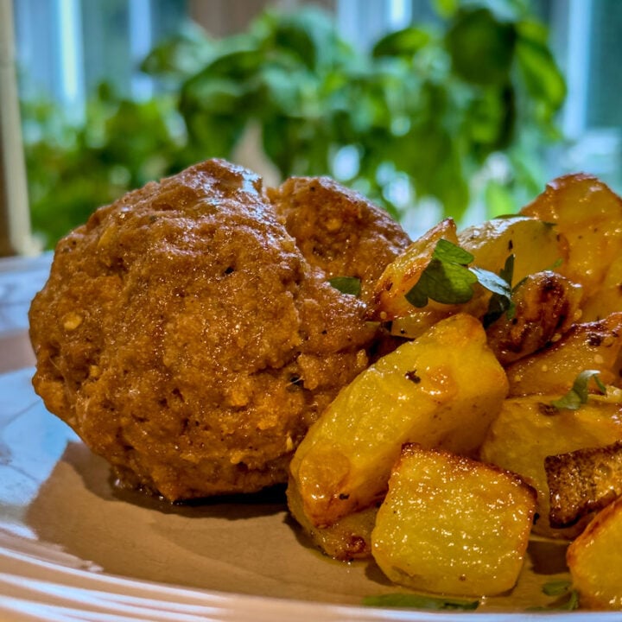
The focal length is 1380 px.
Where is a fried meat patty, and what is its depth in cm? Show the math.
Location: (193, 336)
Endpoints: (94, 214), (291, 453)
Span in pixels = sqrt((291 - 94)^2 + (453 - 214)^2) = 310 px
Actual span: about 5.4 cm
Depth = focal length * actual span / span in pixels = 1380 * 5.4 / 310 = 24.0 cm
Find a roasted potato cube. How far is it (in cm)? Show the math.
Location: (399, 414)
Endpoints: (301, 495), (487, 346)
Span in pixels = sqrt((487 - 301)^2 + (495 - 346)^2) = 238 px
Actual span: about 3.9 cm
Depth = focal length * actual span / span in pixels = 1380 * 3.9 / 238 = 22.6 cm
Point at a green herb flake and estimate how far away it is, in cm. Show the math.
Location: (419, 602)
Endpoints: (363, 599), (479, 605)
Span in pixels = sqrt((479 - 363)^2 + (605 - 599)^2) = 116 px
Actual span: about 1.8 cm
Depth = focal length * actual span / span in pixels = 1380 * 1.8 / 116 = 21.4 cm
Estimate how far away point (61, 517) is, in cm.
24.8
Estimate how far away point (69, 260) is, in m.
0.261
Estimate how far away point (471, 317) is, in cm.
23.2
